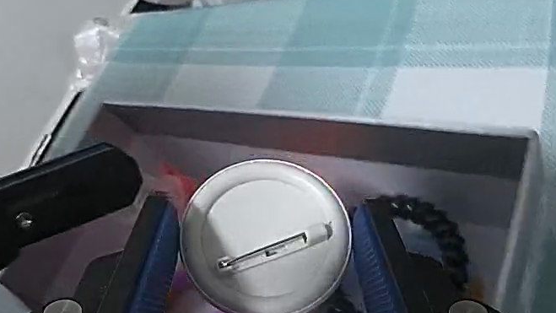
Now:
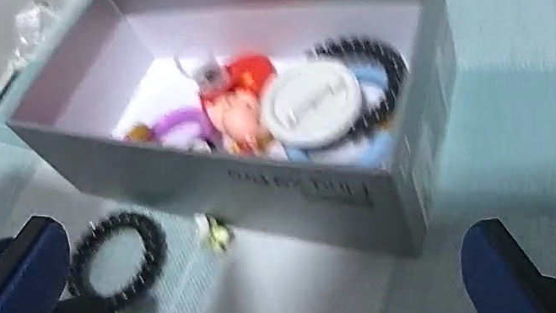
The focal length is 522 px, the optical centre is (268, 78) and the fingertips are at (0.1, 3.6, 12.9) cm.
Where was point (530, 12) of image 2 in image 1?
out of view
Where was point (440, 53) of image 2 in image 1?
[533, 263]
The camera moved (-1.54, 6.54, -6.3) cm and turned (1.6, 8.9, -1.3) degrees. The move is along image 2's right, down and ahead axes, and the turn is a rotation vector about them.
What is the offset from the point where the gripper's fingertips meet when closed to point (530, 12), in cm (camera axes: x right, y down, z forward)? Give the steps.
Match in image 1: out of view, so can't triangulate
Depth by eye ≈ 23.1 cm
Right of the camera ≈ 12.8 cm
Down from the camera ≈ -3.2 cm
From the fingertips = (right, down, depth) - fingertips = (12.8, -3.2, 23.1) - (0.1, 3.6, 12.9) = (12.7, -6.8, 10.2) cm
Would the fingertips close on that exact spot? no
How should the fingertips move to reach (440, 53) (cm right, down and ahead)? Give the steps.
Match in image 1: (533, 263)
Lens distortion: too large to triangulate
Depth by eye ≈ 19.4 cm
Right of the camera ≈ 6.7 cm
Down from the camera ≈ -0.9 cm
From the fingertips = (right, down, depth) - fingertips = (6.7, -0.9, 19.4) - (0.1, 3.6, 12.9) = (6.6, -4.5, 6.5) cm
Would the fingertips close on that exact spot? no
